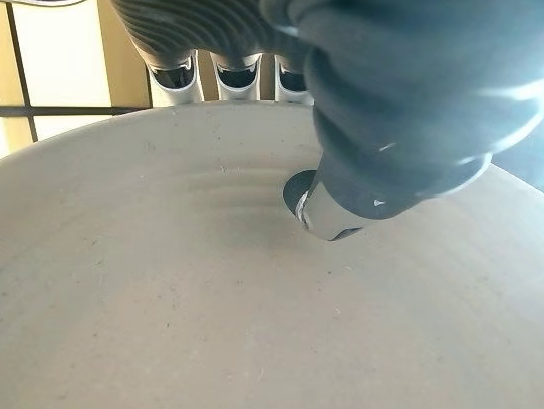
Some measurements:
How much more distant than the surface at (127, 16) is the surface at (159, 267) in inches? Answer: 1.2 inches.
How much more distant than the surface at (114, 406) is the surface at (248, 201) in inches? Answer: 1.2 inches.
How far back from the lens is the surface at (185, 330) in inches? Answer: 3.5 inches.
distance the surface at (114, 406) and the surface at (248, 201)
Measure in inches. Answer: 2.6 inches.
From where this photo was taken, how far away is the surface at (541, 271) in inches? Answer: 3.7 inches.
